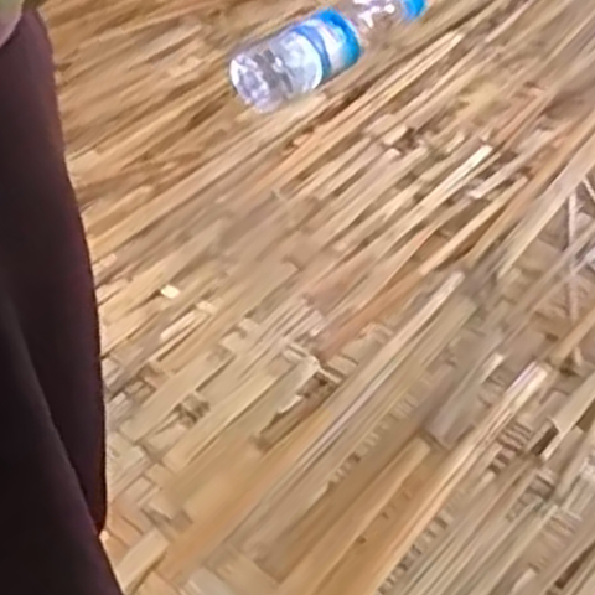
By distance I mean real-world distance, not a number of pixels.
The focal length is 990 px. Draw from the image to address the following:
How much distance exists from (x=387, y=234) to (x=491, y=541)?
0.913 ft

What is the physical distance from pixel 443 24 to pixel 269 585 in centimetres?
61.3

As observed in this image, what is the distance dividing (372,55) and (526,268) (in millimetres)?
316

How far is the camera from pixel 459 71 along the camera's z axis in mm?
932

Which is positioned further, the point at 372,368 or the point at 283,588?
the point at 372,368

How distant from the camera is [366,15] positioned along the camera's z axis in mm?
972

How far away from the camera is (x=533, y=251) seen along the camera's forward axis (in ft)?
2.36

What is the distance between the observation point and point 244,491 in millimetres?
604

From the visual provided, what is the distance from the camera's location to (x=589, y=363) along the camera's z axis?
63.8cm

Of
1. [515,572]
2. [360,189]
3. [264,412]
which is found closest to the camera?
[515,572]

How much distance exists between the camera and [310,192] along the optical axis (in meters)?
0.81

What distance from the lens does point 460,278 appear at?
70.2cm

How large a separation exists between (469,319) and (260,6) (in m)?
0.52

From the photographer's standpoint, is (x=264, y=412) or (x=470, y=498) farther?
(x=264, y=412)

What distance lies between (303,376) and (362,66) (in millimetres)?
380

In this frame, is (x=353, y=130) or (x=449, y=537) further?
(x=353, y=130)

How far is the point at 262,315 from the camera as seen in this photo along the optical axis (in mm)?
712

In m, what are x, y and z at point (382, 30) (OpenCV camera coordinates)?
(0.084, -0.264, 0.968)

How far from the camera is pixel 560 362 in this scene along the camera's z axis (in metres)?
0.64

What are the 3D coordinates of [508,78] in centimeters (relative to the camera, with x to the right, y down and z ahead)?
(19.4, -20.1, 90.2)

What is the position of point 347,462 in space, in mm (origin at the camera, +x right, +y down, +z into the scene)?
(31, 102, 621)

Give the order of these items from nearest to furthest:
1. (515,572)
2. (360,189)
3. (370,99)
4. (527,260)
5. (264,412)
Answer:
(515,572)
(264,412)
(527,260)
(360,189)
(370,99)

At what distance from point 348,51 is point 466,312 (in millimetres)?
357
